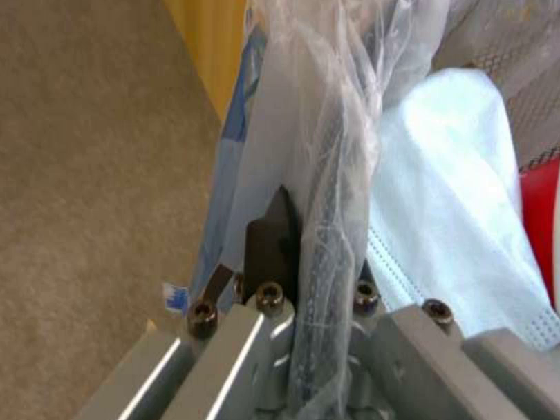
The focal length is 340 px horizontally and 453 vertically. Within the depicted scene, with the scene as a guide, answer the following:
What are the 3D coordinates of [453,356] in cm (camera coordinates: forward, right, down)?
(7.8, 3.9, 2.5)

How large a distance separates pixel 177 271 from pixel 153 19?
1.161ft

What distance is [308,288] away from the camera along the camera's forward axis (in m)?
0.100

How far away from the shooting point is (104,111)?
49.7cm

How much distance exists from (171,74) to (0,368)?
1.249 feet

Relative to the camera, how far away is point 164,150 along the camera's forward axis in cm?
49.7

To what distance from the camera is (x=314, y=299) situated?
0.099 metres

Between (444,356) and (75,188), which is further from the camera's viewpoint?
(75,188)

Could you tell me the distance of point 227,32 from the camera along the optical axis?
42.8 cm

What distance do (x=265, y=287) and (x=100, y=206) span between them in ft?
1.370

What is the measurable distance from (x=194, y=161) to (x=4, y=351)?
0.953ft

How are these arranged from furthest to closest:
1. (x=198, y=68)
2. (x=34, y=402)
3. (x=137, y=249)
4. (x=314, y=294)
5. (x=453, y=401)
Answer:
(x=198, y=68) → (x=137, y=249) → (x=34, y=402) → (x=314, y=294) → (x=453, y=401)

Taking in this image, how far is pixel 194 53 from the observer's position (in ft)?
1.810

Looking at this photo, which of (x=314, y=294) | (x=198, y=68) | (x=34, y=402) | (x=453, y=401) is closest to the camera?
(x=453, y=401)

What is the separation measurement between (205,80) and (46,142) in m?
0.241

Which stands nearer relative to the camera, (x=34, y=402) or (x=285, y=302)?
(x=285, y=302)

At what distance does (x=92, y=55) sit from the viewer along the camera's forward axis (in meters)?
0.527

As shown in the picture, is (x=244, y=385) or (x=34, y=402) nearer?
(x=244, y=385)

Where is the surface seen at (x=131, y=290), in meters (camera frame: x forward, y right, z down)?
(0.417, -0.188, 0.077)

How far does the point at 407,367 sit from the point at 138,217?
432mm

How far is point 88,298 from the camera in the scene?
1.319ft

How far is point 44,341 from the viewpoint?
1.230 ft

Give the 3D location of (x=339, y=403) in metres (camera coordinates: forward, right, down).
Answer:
(0.096, 0.017, 0.041)
